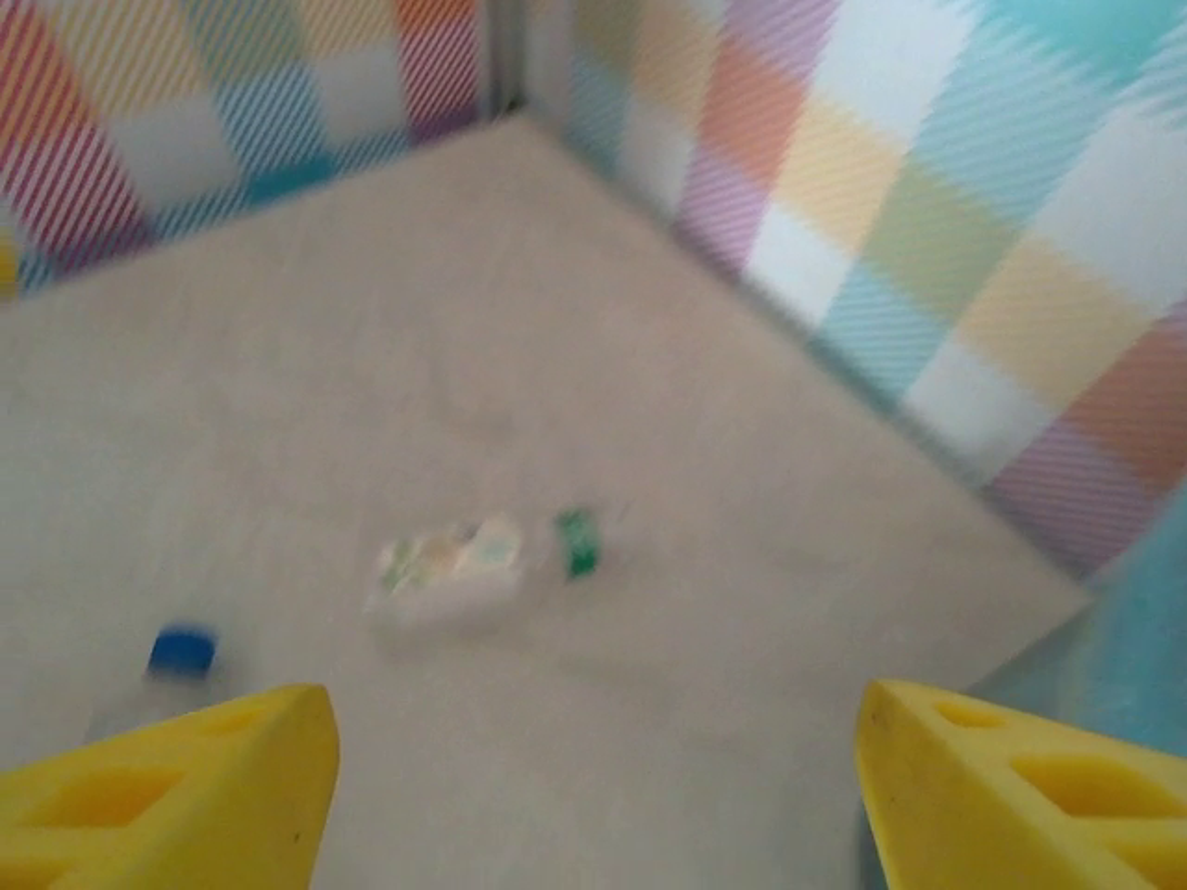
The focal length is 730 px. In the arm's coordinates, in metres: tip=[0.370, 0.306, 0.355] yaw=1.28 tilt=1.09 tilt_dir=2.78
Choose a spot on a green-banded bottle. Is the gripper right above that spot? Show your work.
Green-banded bottle: pixel (473, 559)
Where the gripper would land: below the image
Error right in the image ≈ -0.033 m
Error up in the image ≈ 0.161 m
Image right, in the arm's axes = (cos(yaw), sin(yaw)) = (cos(1.28), sin(1.28)) = (0.287, 0.958)
Image up, in the arm's axes = (-sin(yaw), cos(yaw)) = (-0.958, 0.287)
Move = error right × image right + error up × image up = -0.033 × (0.287, 0.958) + 0.161 × (-0.958, 0.287) = (-0.164, 0.015) m
Target = tip + move = (0.370, 0.306) + (-0.164, 0.015) = (0.206, 0.321) m
Distance to move = √((-0.164)² + 0.015²) = 0.165 m
Lined up (within 0.02 m)? 0.165 ≥ 0.02, so no
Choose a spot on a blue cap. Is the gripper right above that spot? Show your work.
Blue cap: pixel (178, 649)
Where the gripper would land: below the image
Error right in the image ≈ -0.186 m
Error up in the image ≈ 0.115 m
Image right, in the arm's axes = (cos(yaw), sin(yaw)) = (cos(1.28), sin(1.28)) = (0.287, 0.958)
Image up, in the arm's axes = (-sin(yaw), cos(yaw)) = (-0.958, 0.287)
Move = error right × image right + error up × image up = -0.186 × (0.287, 0.958) + 0.115 × (-0.958, 0.287) = (-0.164, -0.145) m
Target = tip + move = (0.370, 0.306) + (-0.164, -0.145) = (0.206, 0.161) m
Distance to move = √((-0.164)² + (-0.145)²) = 0.219 m
Lined up (within 0.02 m)? 0.219 ≥ 0.02, so no
